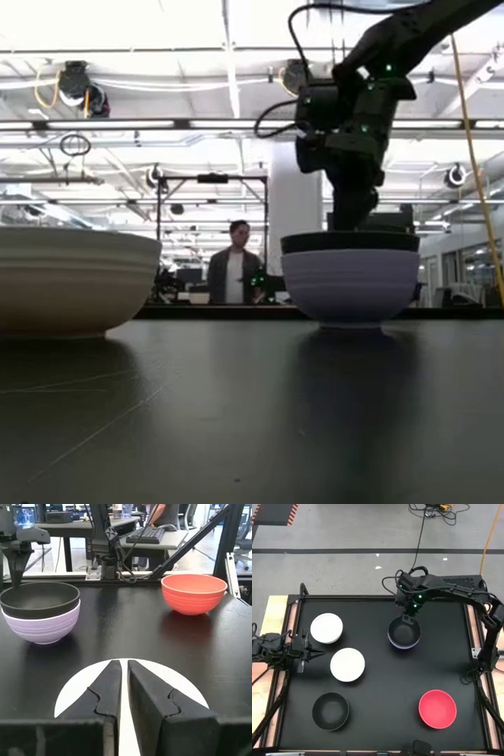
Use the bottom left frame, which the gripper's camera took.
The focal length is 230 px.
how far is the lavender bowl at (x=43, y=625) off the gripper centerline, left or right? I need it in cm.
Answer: Left: 11.9 cm
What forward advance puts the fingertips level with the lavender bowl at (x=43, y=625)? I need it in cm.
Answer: Around 28.4 cm
